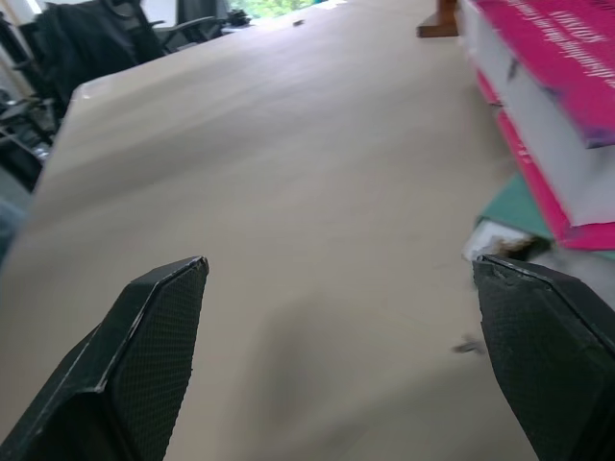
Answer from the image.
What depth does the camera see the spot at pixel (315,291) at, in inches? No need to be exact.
The depth is 5 inches.
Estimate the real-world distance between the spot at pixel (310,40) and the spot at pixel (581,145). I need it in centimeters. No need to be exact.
It comes to 37 centimeters.
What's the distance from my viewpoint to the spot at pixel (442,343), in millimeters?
The camera is 104 millimeters from the spot at pixel (442,343).
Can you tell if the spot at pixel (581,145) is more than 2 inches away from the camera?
Yes
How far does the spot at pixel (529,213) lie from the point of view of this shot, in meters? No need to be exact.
Roughly 0.11 meters.
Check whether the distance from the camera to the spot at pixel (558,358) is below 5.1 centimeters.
No
